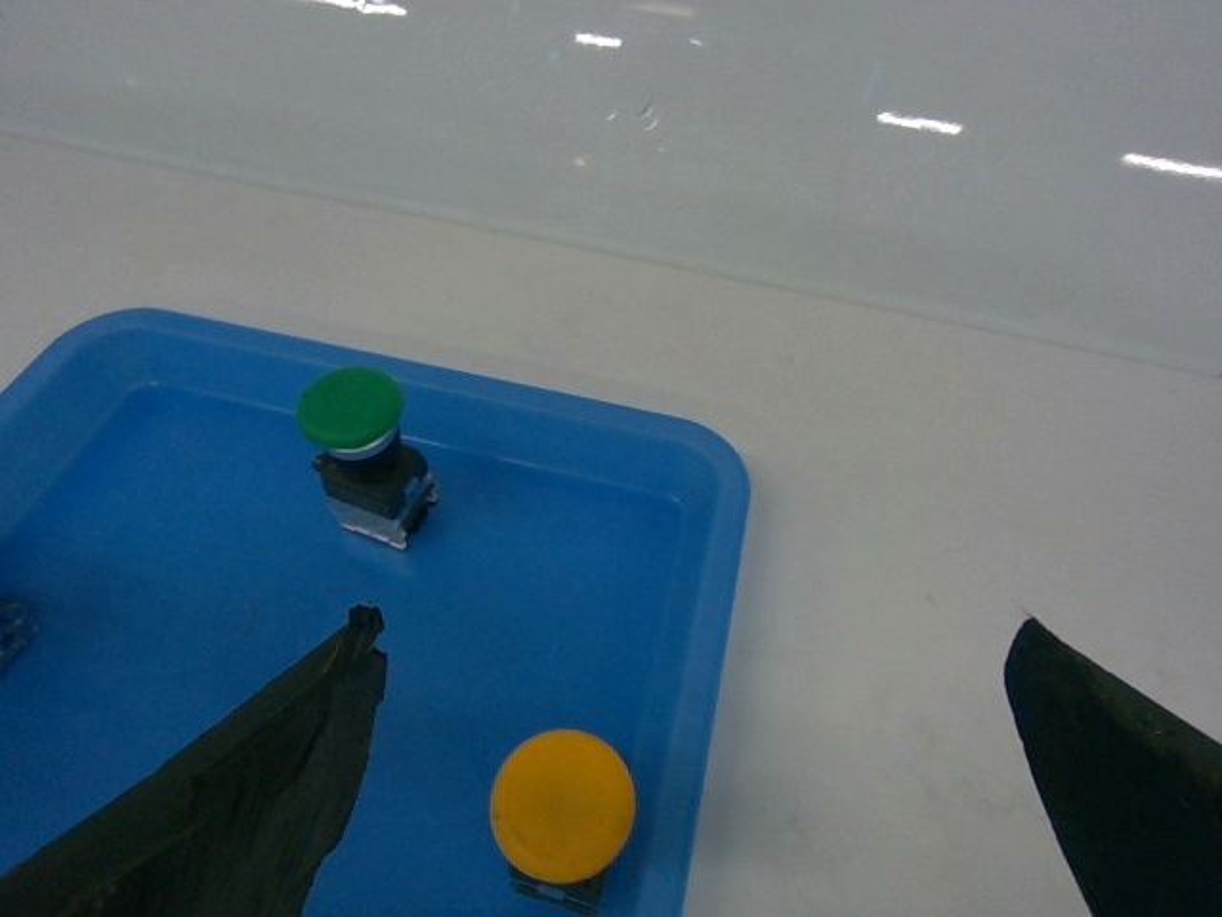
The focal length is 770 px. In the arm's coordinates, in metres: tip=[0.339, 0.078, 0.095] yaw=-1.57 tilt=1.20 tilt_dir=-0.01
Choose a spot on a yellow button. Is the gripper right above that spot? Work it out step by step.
Yellow button: at (560, 803)
Going straight down, the gripper lands at: (642, 900)
Error right in the picture ≈ -0.024 m
Error up in the picture ≈ 0.014 m
Picture right, in the arm's axes = (cos(yaw), sin(yaw)) = (cos(-1.57), sin(-1.57)) = (0.001, -1.000)
Picture up, in the arm's axes = (-sin(yaw), cos(yaw)) = (1.000, 0.001)
Move = error right × picture right + error up × picture up = -0.024 × (0.001, -1.000) + 0.014 × (1.000, 0.001) = (0.014, 0.024) m
Goal = tip + move = (0.339, 0.078) + (0.014, 0.024) = (0.353, 0.102) m
Distance to move = √(0.014² + 0.024²) = 0.028 m
Lined up (within 0.02 m)? 0.028 ≥ 0.02, so no
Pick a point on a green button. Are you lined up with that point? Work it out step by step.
Green button: at (352, 407)
Going straight down, the gripper lands at: (642, 900)
Error right in the picture ≈ -0.107 m
Error up in the picture ≈ 0.145 m
Picture right, in the arm's axes = (cos(yaw), sin(yaw)) = (cos(-1.57), sin(-1.57)) = (0.001, -1.000)
Picture up, in the arm's axes = (-sin(yaw), cos(yaw)) = (1.000, 0.001)
Move = error right × picture right + error up × picture up = -0.107 × (0.001, -1.000) + 0.145 × (1.000, 0.001) = (0.145, 0.107) m
Goal = tip + move = (0.339, 0.078) + (0.145, 0.107) = (0.484, 0.185) m
Distance to move = √(0.145² + 0.107²) = 0.180 m
Lined up (within 0.02 m)? 0.180 ≥ 0.02, so no
